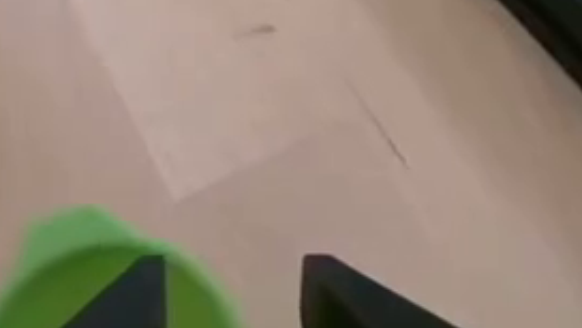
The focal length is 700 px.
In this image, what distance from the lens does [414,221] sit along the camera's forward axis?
0.500ft

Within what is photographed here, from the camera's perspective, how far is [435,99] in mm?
167

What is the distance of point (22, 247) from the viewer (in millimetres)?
145

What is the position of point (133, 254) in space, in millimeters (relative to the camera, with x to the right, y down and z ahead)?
(-33, 19, 143)

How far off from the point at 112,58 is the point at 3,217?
0.05 metres

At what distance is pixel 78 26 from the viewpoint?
178 mm

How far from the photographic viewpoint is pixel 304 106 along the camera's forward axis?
166mm

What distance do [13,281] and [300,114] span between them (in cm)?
7.5

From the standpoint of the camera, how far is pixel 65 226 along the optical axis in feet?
0.49

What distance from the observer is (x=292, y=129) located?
163 mm

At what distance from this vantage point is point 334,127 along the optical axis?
16.3cm

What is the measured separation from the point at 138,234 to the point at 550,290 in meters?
0.09

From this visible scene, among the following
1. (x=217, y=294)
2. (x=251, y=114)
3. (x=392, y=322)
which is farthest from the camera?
(x=251, y=114)

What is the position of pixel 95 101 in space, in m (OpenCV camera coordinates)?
(-0.049, -0.015, 0.166)

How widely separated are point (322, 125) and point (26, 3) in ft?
0.29

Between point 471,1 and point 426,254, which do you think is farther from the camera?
point 471,1

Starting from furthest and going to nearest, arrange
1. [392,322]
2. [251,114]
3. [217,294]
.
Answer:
[251,114]
[217,294]
[392,322]

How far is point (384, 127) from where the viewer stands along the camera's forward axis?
0.16 m

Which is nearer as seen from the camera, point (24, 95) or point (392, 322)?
point (392, 322)

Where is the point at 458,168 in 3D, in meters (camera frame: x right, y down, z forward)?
(0.036, 0.001, 0.159)

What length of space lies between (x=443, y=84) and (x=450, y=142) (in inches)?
0.61

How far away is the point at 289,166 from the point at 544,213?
5.4 centimetres
